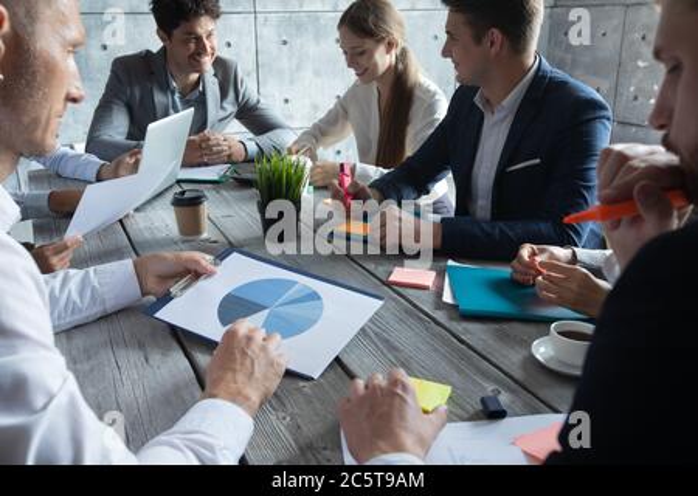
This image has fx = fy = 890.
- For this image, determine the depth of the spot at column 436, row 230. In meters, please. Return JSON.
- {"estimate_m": 1.549}
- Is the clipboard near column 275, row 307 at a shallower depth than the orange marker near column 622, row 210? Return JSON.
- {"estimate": false}
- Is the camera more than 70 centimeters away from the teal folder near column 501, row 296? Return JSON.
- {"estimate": true}
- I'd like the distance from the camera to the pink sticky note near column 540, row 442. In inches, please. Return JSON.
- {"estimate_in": 39.6}
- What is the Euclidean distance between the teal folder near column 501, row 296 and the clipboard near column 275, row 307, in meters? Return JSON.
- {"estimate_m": 0.339}
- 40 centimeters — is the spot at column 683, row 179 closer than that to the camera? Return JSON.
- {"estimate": false}
